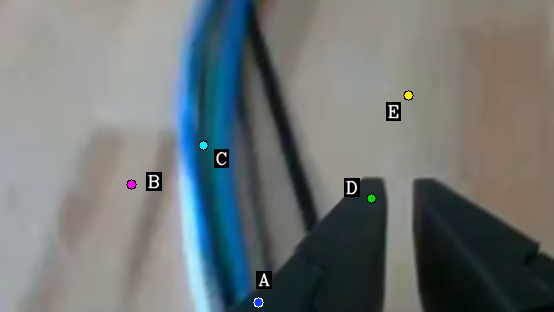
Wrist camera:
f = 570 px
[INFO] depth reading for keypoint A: 0.063 m
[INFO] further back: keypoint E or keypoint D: Keypoint E
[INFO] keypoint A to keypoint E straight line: 0.115 m
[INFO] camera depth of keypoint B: 0.163 m
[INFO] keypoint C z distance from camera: 0.165 m
